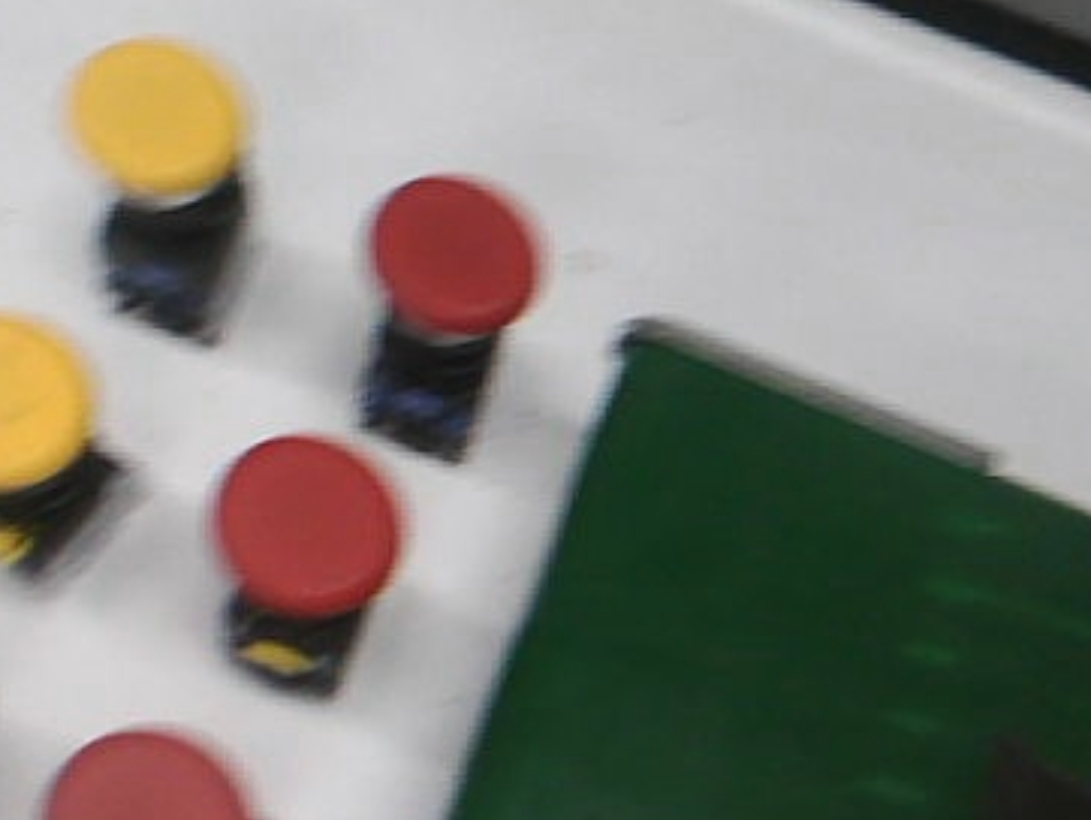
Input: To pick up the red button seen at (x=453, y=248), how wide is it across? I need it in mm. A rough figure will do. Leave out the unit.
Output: 34
